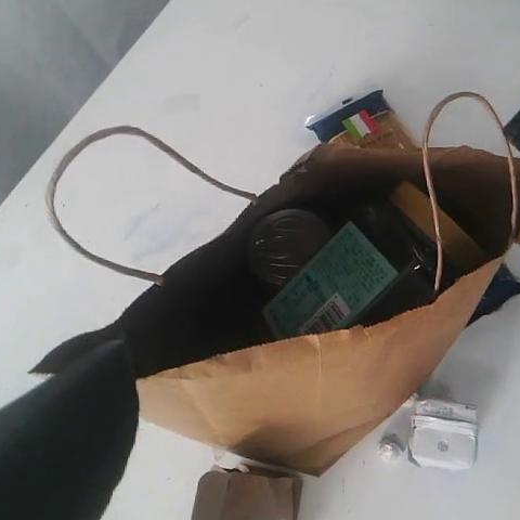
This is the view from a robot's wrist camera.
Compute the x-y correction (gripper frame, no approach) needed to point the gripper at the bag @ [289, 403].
Left by 1.2in, down by 5.5in.
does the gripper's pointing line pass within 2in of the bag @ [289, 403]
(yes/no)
No.
